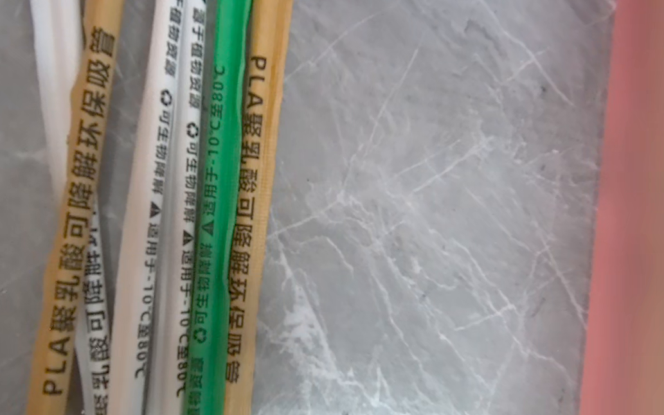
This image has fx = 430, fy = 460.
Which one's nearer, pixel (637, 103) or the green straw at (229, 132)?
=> The green straw at (229, 132), I think.
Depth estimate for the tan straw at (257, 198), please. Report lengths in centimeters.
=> Roughly 12.6 cm.
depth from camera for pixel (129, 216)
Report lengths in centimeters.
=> Depth: 11.3 cm.
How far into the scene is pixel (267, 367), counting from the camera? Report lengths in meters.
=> I'd say 0.130 m.
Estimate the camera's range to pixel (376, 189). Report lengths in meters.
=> That's 0.143 m.
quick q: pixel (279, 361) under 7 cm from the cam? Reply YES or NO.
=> NO
